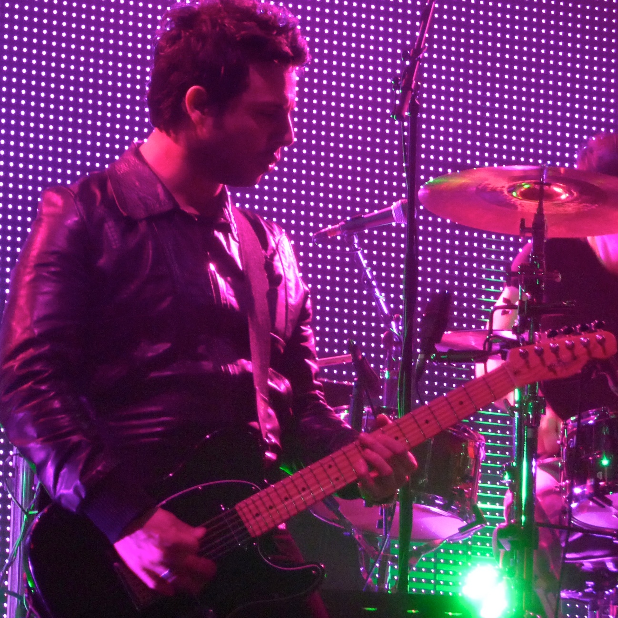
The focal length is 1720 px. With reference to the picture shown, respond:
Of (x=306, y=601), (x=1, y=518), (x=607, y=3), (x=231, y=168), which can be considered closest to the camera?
(x=306, y=601)

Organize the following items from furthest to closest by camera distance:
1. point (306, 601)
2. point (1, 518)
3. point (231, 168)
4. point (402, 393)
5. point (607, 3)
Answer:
1. point (607, 3)
2. point (1, 518)
3. point (402, 393)
4. point (231, 168)
5. point (306, 601)

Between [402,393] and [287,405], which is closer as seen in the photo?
[287,405]

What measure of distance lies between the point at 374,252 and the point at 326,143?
80 cm

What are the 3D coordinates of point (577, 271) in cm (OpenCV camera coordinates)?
(149, -21, 954)

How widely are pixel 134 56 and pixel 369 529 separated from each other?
3.83 m

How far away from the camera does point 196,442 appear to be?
411cm

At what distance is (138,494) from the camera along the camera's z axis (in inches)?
146

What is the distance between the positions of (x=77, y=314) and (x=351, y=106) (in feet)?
25.1

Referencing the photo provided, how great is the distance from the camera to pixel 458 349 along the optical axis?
722 cm

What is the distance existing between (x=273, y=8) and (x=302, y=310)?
923 mm

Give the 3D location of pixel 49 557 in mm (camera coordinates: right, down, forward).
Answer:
(-563, 539, 3741)

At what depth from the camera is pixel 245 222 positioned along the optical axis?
16.9ft

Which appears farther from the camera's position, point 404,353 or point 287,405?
point 404,353

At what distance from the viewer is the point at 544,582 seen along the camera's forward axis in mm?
8843

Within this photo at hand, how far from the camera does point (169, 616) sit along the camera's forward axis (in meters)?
3.70

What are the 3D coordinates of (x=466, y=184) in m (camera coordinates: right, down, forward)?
(0.73, -0.58, 8.00)

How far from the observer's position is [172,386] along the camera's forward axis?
13.7 feet

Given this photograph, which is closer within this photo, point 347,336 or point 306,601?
point 306,601

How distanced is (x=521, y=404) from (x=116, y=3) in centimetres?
519

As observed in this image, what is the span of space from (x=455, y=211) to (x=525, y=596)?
7.87 ft

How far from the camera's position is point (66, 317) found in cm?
404

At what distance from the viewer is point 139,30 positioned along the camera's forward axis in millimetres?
11215
